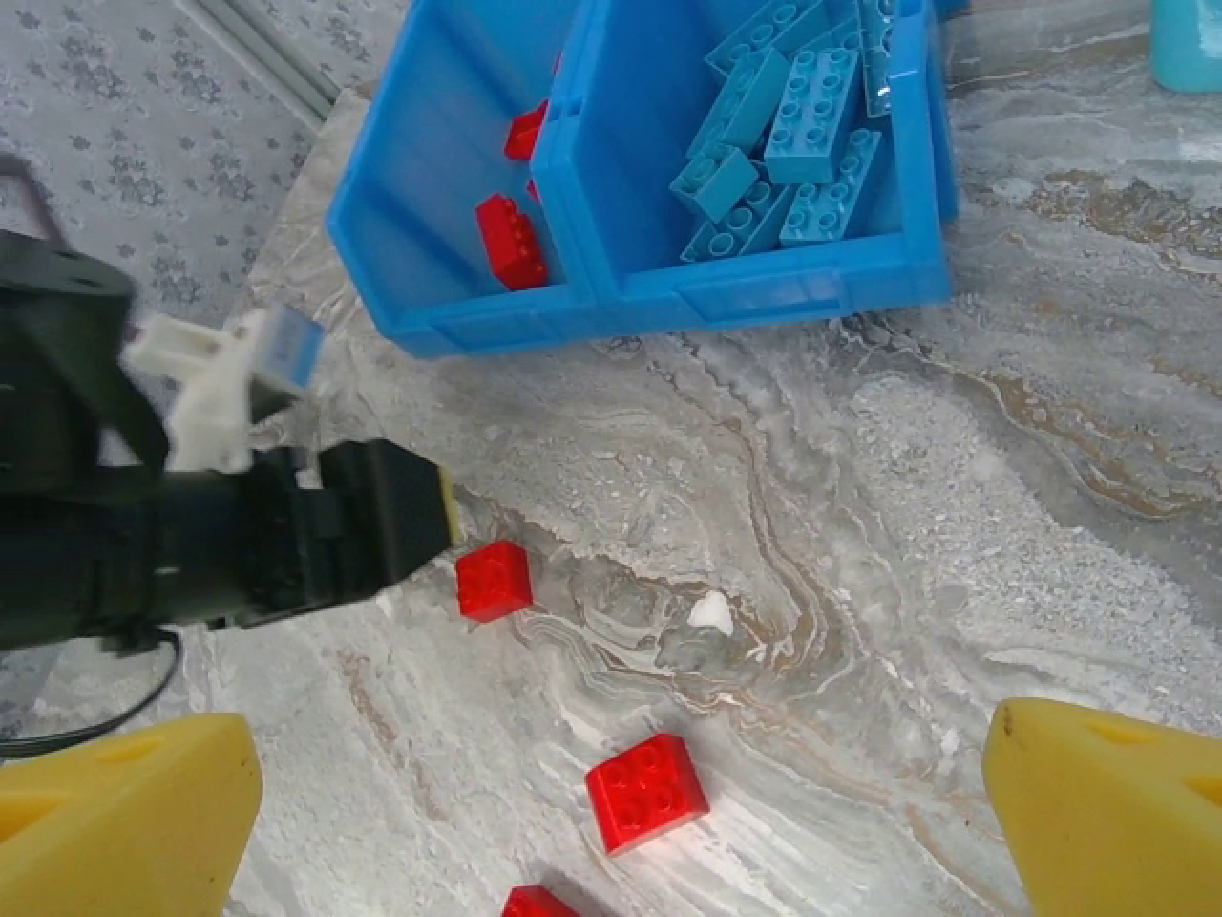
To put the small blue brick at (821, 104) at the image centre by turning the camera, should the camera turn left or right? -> right
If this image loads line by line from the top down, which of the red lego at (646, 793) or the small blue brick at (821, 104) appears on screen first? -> the small blue brick
